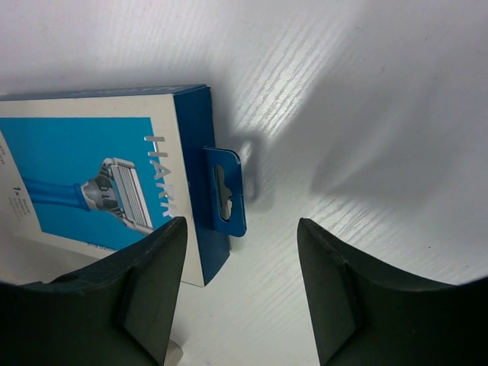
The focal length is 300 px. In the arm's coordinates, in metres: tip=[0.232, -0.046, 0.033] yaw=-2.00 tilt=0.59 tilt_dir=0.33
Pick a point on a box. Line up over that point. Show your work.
Box: pixel (91, 175)
Going straight down, the gripper lands at: (245, 209)
Offset right in the picture ≈ -0.095 m
Offset up in the picture ≈ 0.007 m
Picture right, in the arm's axes = (cos(yaw), sin(yaw)) = (cos(-2.00), sin(-2.00)) = (-0.416, -0.909)
Picture up, in the arm's axes = (-sin(yaw), cos(yaw)) = (0.909, -0.416)
Move = offset right · picture right + offset up · picture up = -0.095 · (-0.416, -0.909) + 0.007 · (0.909, -0.416) = (0.046, 0.083) m
Target = tip + move = (0.232, -0.046) + (0.046, 0.083) = (0.278, 0.037) m
Distance to move = √(0.046² + 0.083²) = 0.095 m
Lined up already (within 0.02 m)? 0.095 ≥ 0.02, so no
